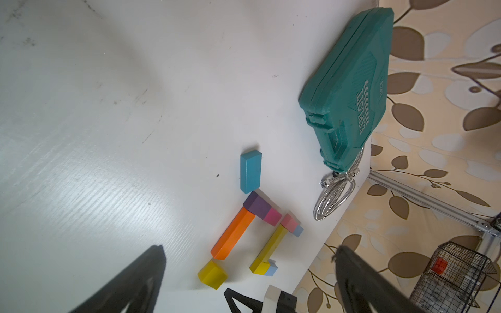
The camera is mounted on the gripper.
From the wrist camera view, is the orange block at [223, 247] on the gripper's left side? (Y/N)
Y
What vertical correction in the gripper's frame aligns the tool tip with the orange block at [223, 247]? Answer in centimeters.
16.6 centimeters down
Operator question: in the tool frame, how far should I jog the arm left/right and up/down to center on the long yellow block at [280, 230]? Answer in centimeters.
7.3 centimeters to the right; 24.3 centimeters down
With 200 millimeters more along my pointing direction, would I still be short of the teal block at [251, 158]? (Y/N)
N
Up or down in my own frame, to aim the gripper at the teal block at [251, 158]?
down
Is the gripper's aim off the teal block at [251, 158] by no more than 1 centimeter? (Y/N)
N
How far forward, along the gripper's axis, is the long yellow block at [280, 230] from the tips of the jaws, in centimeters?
approx. 22.8 centimeters
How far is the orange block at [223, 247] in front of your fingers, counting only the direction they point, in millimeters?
approx. 130 millimeters
